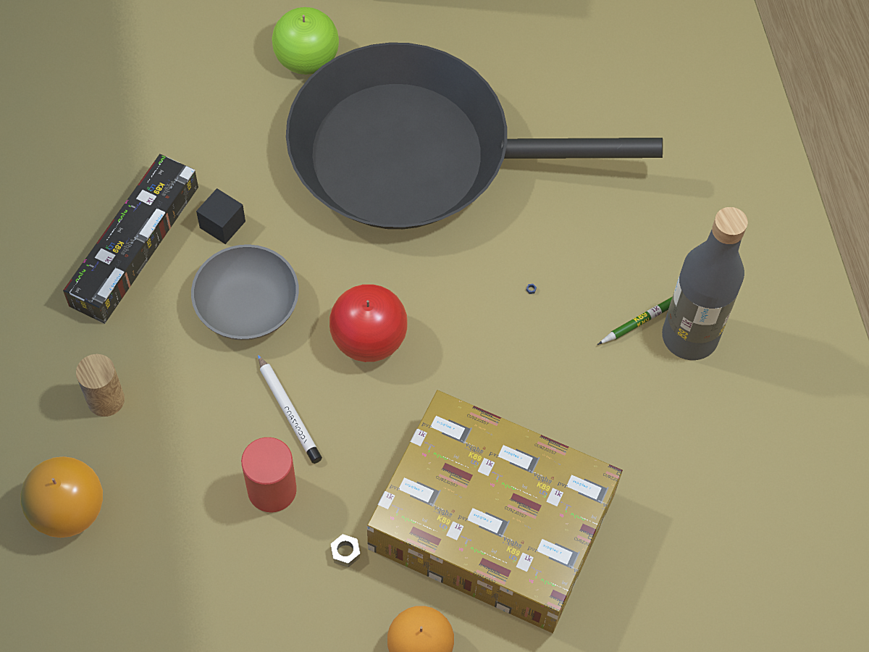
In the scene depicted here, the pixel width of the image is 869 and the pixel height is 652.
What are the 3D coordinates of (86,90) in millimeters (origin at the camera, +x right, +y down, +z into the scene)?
(-392, -264, 1826)

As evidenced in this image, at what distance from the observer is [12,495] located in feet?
5.256

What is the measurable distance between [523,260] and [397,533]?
365 mm

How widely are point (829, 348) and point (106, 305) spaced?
2.472ft

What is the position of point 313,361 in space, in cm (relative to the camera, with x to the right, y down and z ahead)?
(-12.5, 3.6, 167.8)

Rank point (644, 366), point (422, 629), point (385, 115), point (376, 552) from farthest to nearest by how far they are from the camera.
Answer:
1. point (385, 115)
2. point (644, 366)
3. point (376, 552)
4. point (422, 629)

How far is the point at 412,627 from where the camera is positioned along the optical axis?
1492 mm

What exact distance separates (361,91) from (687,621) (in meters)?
0.692

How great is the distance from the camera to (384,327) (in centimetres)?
162.3

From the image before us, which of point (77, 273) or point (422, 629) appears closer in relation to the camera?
point (422, 629)

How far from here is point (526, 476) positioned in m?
1.552

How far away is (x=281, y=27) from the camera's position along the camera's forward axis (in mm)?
1797

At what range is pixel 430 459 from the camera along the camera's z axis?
155.7 centimetres

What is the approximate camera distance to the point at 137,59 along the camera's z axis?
72.75 inches

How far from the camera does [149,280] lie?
171.6 centimetres

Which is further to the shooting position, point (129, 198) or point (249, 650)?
point (129, 198)

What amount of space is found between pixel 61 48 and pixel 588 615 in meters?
0.876
